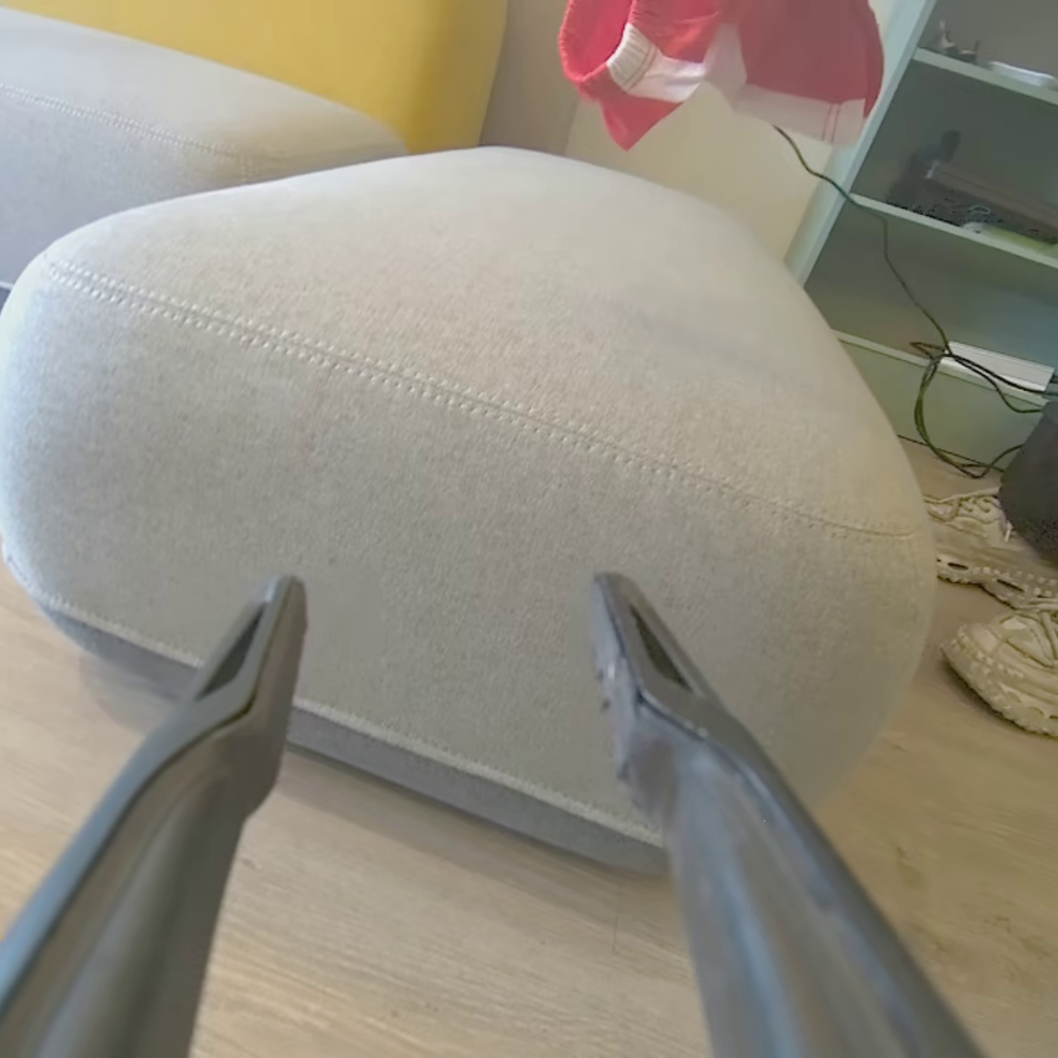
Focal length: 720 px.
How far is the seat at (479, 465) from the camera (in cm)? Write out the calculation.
True span: about 52.8 cm
Edge pixels: (17, 280), (924, 643)
Apparent span = sqrt((924 - 17)^2 + (643 - 280)^2) = 977 px
Depth = focal length * true span / apparent span = 720 * 52.8 / 977 = 38.9 cm
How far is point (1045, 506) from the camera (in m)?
0.962
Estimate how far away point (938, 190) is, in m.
1.387
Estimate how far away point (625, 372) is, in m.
0.379
